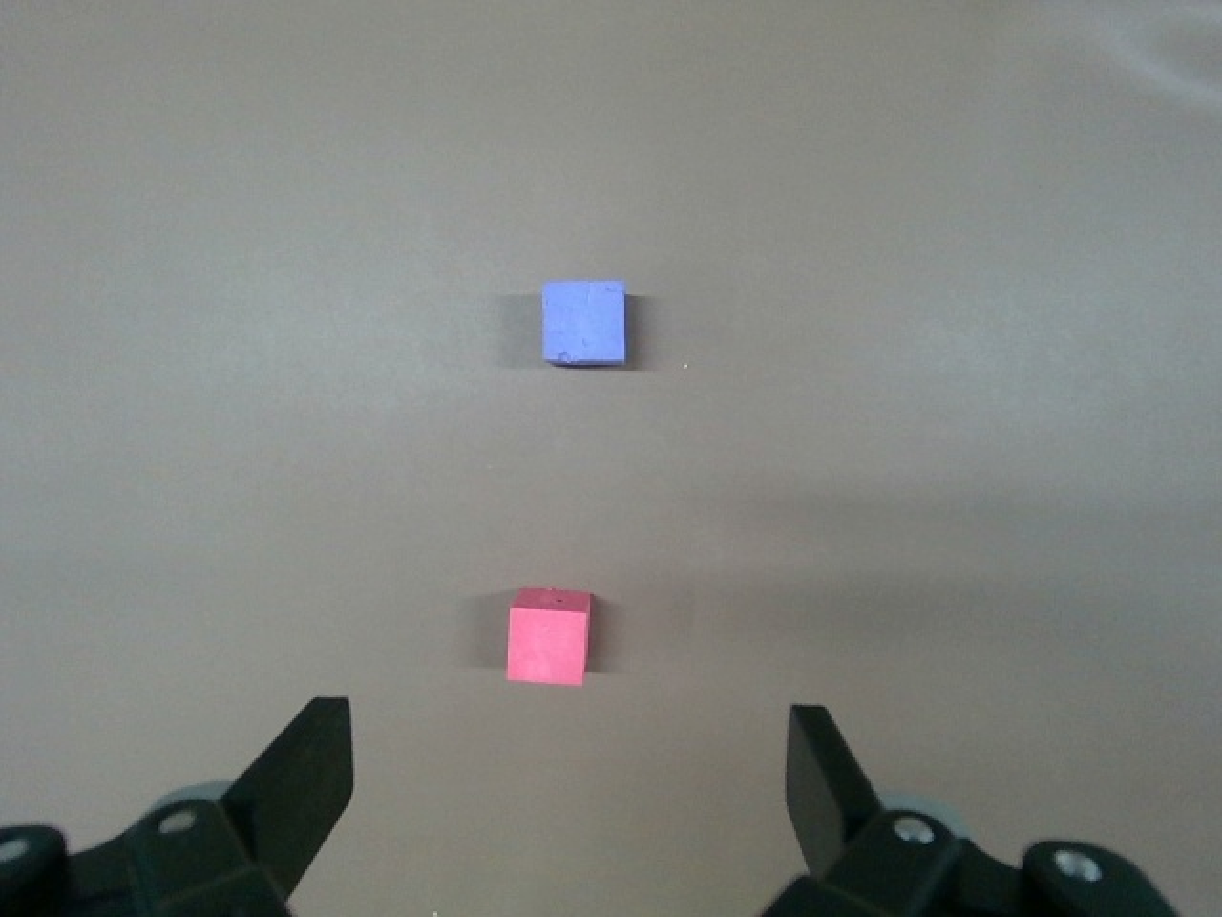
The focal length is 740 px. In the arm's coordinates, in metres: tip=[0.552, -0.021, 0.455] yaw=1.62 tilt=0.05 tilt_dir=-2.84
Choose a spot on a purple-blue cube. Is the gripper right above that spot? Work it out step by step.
Purple-blue cube: pixel (583, 310)
Going straight down, the gripper lands at: (612, 518)
Gap right in the picture ≈ -0.017 m
Gap up in the picture ≈ 0.162 m
Picture right, in the arm's axes = (cos(yaw), sin(yaw)) = (cos(1.62), sin(1.62)) = (-0.049, 0.999)
Picture up, in the arm's axes = (-sin(yaw), cos(yaw)) = (-0.999, -0.049)
Move = gap right × picture right + gap up × picture up = -0.017 × (-0.049, 0.999) + 0.162 × (-0.999, -0.049) = (-0.161, -0.025) m
Goal = tip + move = (0.552, -0.021) + (-0.161, -0.025) = (0.391, -0.046) m
Length of the move = √((-0.161)² + (-0.025)²) = 0.163 m
Lined up (within 0.02 m)? 0.163 ≥ 0.02, so no
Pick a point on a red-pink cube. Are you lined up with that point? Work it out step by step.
Red-pink cube: pixel (548, 619)
Going straight down, the gripper lands at: (612, 518)
Gap right in the picture ≈ -0.049 m
Gap up in the picture ≈ -0.073 m
Picture right, in the arm's axes = (cos(yaw), sin(yaw)) = (cos(1.62), sin(1.62)) = (-0.049, 0.999)
Picture up, in the arm's axes = (-sin(yaw), cos(yaw)) = (-0.999, -0.049)
Move = gap right × picture right + gap up × picture up = -0.049 × (-0.049, 0.999) + (-0.073) × (-0.999, -0.049) = (0.075, -0.045) m
Goal = tip + move = (0.552, -0.021) + (0.075, -0.045) = (0.627, -0.066) m
Length of the move = √(0.075² + (-0.045)²) = 0.087 m
Lined up (within 0.02 m)? 0.087 ≥ 0.02, so no
